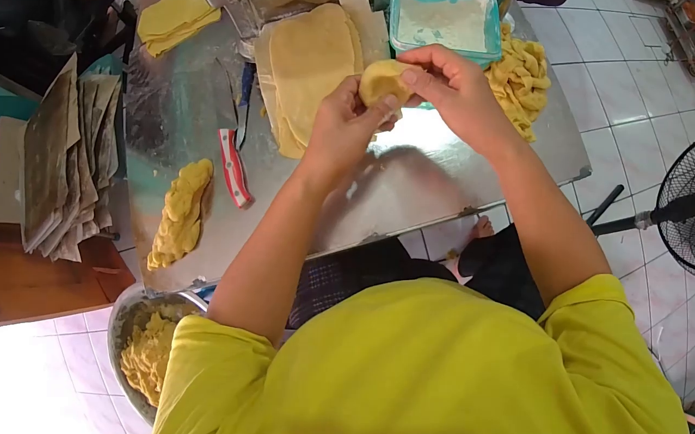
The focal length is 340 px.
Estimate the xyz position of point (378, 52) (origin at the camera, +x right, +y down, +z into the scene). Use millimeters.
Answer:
(37, -212, 393)

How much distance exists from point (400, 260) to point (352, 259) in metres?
0.099

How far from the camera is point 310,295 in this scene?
512 mm

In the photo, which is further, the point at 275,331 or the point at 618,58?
the point at 618,58

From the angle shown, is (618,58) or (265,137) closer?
(265,137)

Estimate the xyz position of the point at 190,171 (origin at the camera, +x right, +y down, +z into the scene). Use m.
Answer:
(-0.215, -0.059, 0.417)

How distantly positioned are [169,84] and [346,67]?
303 millimetres

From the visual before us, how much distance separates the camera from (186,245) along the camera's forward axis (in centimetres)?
42.1

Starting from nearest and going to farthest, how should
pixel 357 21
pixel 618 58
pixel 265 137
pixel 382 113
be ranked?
1. pixel 382 113
2. pixel 357 21
3. pixel 265 137
4. pixel 618 58

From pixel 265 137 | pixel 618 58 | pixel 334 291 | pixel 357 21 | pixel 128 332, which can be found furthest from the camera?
pixel 618 58

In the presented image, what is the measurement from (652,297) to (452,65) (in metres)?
1.447

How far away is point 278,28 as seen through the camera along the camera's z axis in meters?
0.383

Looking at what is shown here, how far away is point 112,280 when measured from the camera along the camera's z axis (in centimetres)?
106.5

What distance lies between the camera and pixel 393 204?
16.89 inches

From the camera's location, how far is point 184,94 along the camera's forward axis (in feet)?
1.508

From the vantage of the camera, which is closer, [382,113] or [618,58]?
[382,113]

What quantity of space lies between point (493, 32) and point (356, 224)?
0.311 metres

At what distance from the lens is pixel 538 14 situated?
1.069m

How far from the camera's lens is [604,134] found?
102.9cm

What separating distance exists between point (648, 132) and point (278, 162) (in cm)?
154.0

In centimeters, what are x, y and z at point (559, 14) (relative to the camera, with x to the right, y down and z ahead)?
(91.6, -90.5, 105.6)

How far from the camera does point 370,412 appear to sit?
180mm

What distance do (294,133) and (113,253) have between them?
110.9cm
